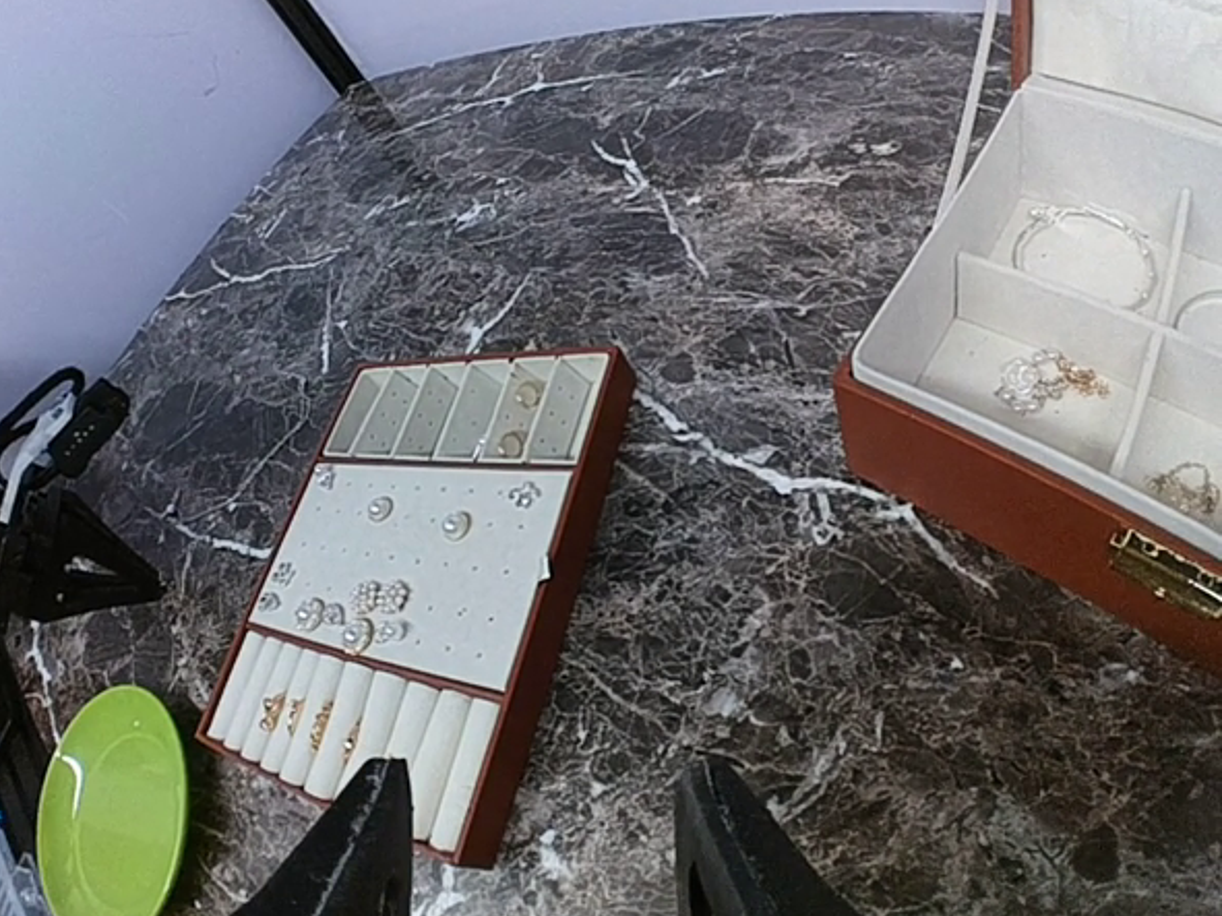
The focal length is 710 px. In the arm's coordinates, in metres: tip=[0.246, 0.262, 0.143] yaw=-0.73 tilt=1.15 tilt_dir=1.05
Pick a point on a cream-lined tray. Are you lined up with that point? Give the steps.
Cream-lined tray: pixel (402, 631)
Going straight down, the gripper lands at: (727, 840)
Gap right in the image ≈ -0.112 m
Gap up in the image ≈ 0.083 m
Image right, in the arm's axes = (cos(yaw), sin(yaw)) = (cos(-0.73), sin(-0.73)) = (0.745, -0.667)
Image up, in the arm's axes = (-sin(yaw), cos(yaw)) = (0.667, 0.745)
Move = gap right * image right + gap up * image up = -0.112 * (0.745, -0.667) + 0.083 * (0.667, 0.745) = (-0.028, 0.137) m
Goal = tip + move = (0.246, 0.262) + (-0.028, 0.137) = (0.218, 0.399) m
Length of the move = sqrt((-0.028)^2 + 0.137^2) = 0.140 m
Lined up (within 0.02 m)? 0.140 >= 0.02, so no
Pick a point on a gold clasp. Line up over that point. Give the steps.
Gold clasp: pixel (1142, 559)
Going straight down, the gripper lands at: (727, 840)
Gap right in the image ≈ 0.130 m
Gap up in the image ≈ 0.040 m
Image right, in the arm's axes = (cos(yaw), sin(yaw)) = (cos(-0.73), sin(-0.73)) = (0.745, -0.667)
Image up, in the arm's axes = (-sin(yaw), cos(yaw)) = (0.667, 0.745)
Move = gap right * image right + gap up * image up = 0.130 * (0.745, -0.667) + 0.040 * (0.667, 0.745) = (0.124, -0.057) m
Goal = tip + move = (0.246, 0.262) + (0.124, -0.057) = (0.370, 0.205) m
Length of the move = sqrt(0.124^2 + (-0.057)^2) = 0.136 m
Already lined up (within 0.02 m)? 0.136 >= 0.02, so no
